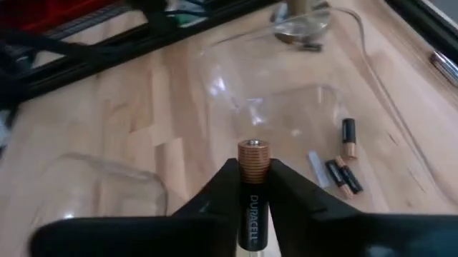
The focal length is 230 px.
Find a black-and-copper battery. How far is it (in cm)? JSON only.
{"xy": [348, 126], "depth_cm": 27.8}
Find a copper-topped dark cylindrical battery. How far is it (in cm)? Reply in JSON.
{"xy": [253, 148], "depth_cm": 9.4}
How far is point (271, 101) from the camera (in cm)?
33.7
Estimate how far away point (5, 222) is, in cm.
36.4
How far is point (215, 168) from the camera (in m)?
0.311
